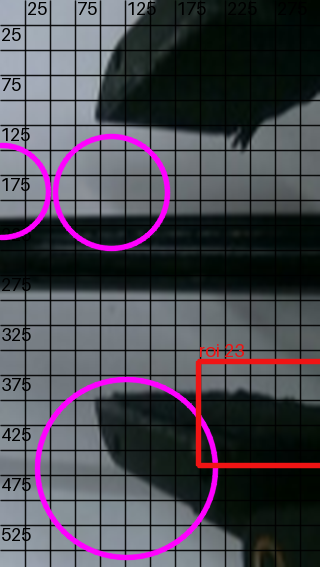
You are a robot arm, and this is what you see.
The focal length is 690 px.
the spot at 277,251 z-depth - 8.8 cm
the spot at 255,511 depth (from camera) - 7.2 cm
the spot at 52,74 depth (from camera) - 13.9 cm
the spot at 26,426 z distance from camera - 14.2 cm
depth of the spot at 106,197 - 13.8 cm
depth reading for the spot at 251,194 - 13.4 cm
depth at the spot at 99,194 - 13.8 cm
